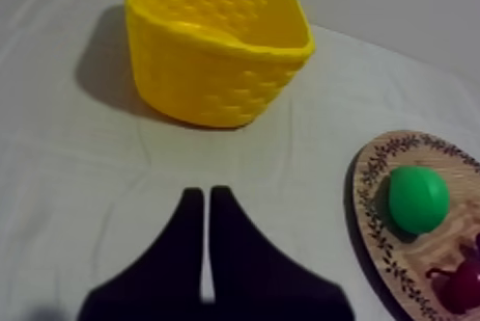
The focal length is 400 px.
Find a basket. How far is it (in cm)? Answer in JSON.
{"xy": [221, 44], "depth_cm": 33.0}
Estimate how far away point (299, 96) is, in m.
0.52
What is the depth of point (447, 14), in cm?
64.8
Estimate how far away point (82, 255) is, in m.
0.28
